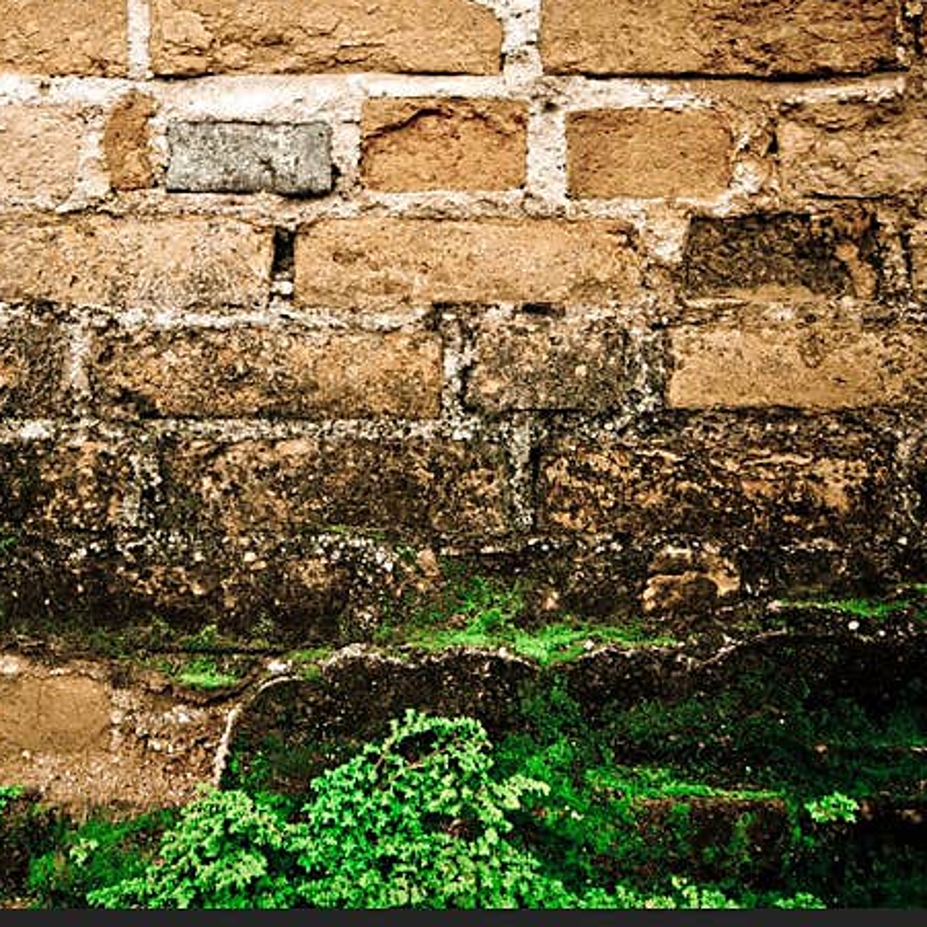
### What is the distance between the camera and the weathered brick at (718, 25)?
29.7 inches

